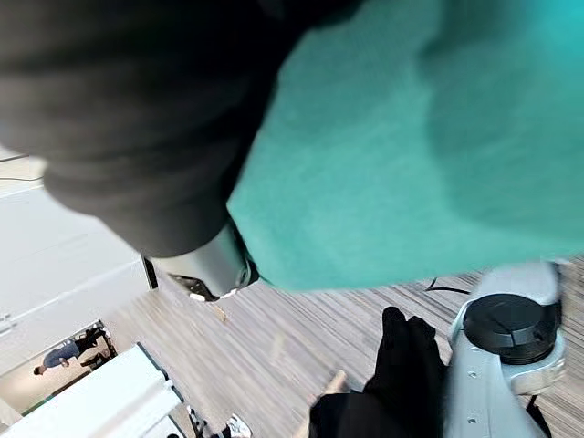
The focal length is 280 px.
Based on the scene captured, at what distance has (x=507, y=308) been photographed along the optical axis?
36.1 cm

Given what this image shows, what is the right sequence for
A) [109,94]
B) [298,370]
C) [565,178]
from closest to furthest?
1. [109,94]
2. [565,178]
3. [298,370]

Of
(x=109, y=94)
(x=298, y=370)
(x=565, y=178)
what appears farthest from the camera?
(x=298, y=370)

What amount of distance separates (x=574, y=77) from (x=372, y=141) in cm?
5.3

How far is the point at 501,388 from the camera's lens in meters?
0.291

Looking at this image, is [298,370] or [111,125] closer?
[111,125]

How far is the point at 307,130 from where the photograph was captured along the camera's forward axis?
0.240 feet

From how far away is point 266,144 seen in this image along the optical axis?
0.079 meters

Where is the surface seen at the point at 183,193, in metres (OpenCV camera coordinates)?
(-0.026, -0.009, 0.071)

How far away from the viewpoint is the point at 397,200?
8.1 centimetres

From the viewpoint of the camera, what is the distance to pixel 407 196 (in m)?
0.080

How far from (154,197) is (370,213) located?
64mm

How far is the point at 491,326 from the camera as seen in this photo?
351 millimetres

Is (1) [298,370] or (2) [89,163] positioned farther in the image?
(1) [298,370]

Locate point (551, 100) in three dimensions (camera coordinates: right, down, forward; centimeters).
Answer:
(7.1, -3.4, 7.2)

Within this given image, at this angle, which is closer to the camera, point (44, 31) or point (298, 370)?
point (44, 31)

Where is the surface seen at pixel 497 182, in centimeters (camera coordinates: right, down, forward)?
(6.7, -1.5, 8.7)

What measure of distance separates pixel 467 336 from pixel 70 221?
216.4 cm

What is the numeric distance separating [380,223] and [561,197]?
55 millimetres

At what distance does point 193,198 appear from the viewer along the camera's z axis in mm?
72

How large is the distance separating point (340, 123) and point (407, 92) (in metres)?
0.016

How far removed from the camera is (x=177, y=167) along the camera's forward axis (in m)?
0.061

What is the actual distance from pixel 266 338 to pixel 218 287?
4.910 feet
